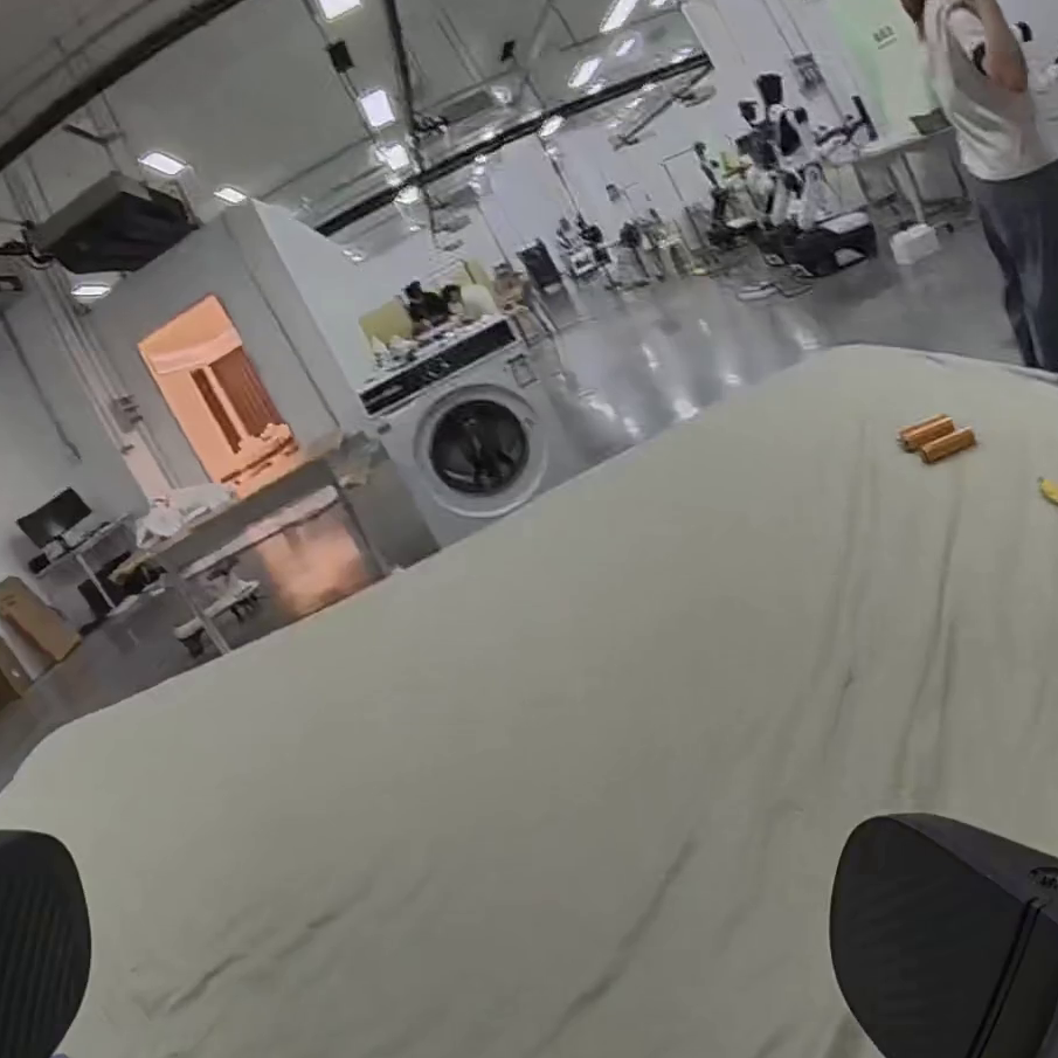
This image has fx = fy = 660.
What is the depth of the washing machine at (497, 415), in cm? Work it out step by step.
Real size ≈ 61.5 cm
Endpoints: (400, 471), (550, 386)
Apparent size = √((550 - 400)² + (471 - 386)²) = 172 px
Distance from the camera = focal length · real size / apparent size = 660 · 61.5 / 172 = 236.0 cm
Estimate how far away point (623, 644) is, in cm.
69.4
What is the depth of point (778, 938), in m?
0.32
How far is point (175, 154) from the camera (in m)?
8.26
